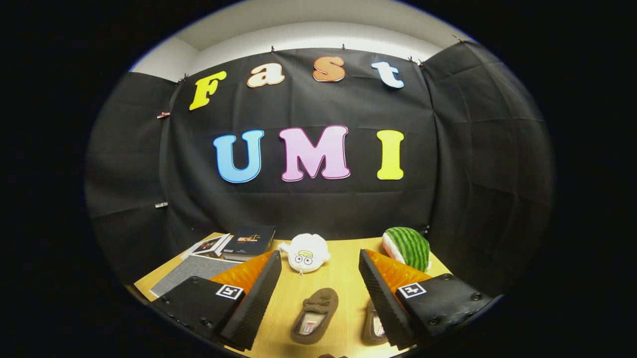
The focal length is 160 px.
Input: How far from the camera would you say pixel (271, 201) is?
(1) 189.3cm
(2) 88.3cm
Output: 2
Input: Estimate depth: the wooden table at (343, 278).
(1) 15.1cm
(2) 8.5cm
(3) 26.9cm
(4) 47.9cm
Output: 4
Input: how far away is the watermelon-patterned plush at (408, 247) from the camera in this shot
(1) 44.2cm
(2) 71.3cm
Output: 1
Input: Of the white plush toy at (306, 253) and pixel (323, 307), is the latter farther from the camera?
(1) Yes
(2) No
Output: 2
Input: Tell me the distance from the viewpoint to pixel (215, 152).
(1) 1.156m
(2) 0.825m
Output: 2
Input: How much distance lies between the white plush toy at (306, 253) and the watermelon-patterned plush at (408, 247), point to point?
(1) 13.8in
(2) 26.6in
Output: 1
